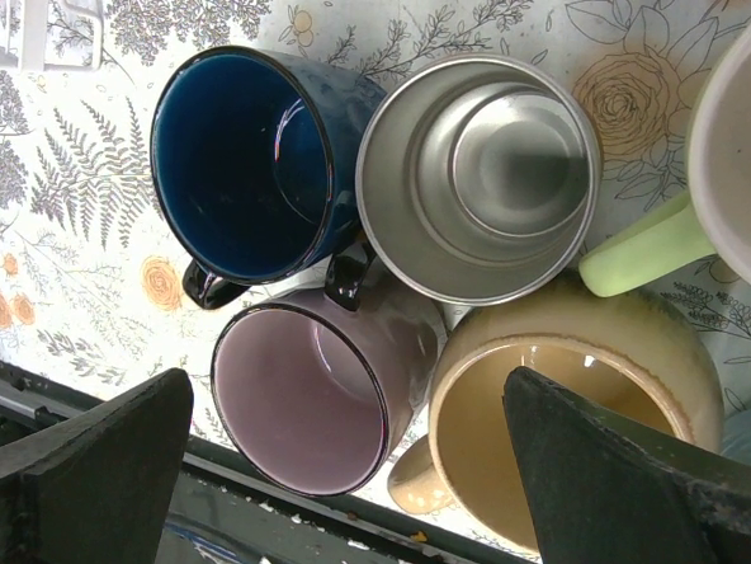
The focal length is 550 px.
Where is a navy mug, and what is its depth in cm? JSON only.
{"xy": [264, 113], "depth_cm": 26.5}
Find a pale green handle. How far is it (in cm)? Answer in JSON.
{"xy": [664, 241], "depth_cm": 14.9}
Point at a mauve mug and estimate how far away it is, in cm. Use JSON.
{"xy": [320, 367], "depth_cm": 30.1}
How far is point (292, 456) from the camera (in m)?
0.255
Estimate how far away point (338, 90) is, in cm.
20.8
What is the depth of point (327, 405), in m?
0.285
